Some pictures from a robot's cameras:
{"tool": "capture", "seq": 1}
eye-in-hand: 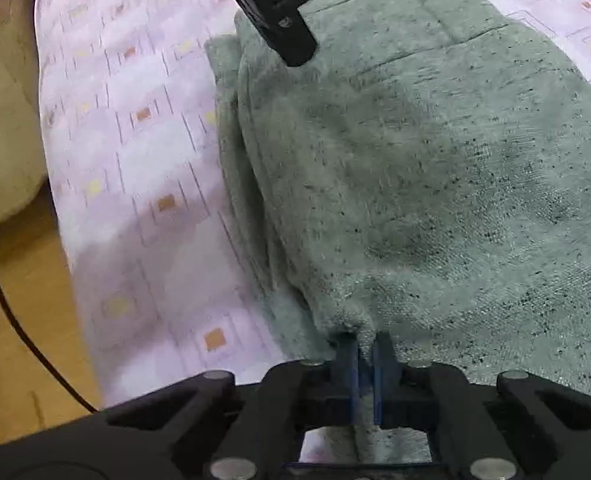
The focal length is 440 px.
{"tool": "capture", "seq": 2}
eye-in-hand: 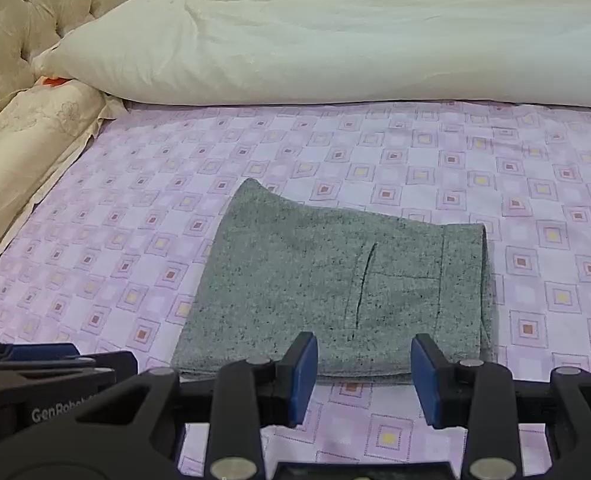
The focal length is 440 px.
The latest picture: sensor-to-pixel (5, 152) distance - 28.1 inches.
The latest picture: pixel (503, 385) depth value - 3.1 inches.
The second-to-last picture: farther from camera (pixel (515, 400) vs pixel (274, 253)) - Pixel (274, 253).
